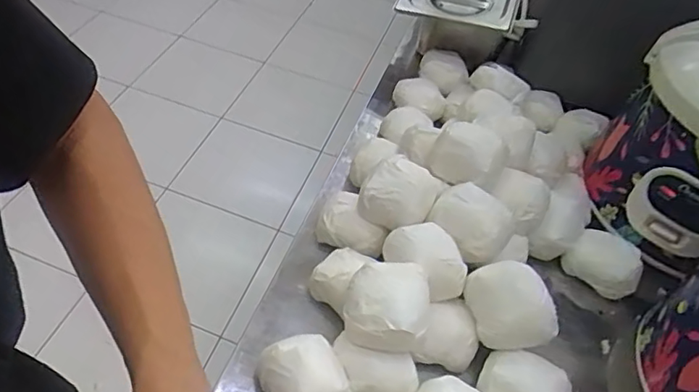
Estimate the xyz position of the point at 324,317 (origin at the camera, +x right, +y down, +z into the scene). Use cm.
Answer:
(-2.7, 12.9, 58.8)

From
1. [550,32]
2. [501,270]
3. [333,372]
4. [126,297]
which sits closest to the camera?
[126,297]

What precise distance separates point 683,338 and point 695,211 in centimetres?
16.1

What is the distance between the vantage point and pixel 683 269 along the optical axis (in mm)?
658

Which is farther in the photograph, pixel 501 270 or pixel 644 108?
pixel 644 108

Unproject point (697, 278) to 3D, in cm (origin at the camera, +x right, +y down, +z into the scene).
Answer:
(31.1, 7.4, 53.5)

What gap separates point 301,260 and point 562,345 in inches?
12.42

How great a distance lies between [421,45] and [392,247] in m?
0.451

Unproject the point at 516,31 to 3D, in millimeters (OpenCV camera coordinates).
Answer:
(241, -241, 835)

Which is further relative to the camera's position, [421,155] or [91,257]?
[421,155]

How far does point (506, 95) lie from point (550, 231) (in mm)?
216

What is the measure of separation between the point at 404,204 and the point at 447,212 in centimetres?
4.6

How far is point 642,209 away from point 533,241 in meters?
0.126

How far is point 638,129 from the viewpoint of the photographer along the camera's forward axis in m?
0.645

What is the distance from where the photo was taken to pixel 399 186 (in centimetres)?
61.8

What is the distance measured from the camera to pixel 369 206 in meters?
0.624

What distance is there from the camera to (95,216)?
0.354 m

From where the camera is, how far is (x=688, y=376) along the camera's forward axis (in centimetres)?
51.4

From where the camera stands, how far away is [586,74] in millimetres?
862

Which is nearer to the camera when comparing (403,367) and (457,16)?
(403,367)

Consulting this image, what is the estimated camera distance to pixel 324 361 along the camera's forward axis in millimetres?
514

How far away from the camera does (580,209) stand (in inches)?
28.48

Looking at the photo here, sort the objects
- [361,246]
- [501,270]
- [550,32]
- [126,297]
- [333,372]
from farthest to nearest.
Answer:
1. [550,32]
2. [361,246]
3. [501,270]
4. [333,372]
5. [126,297]
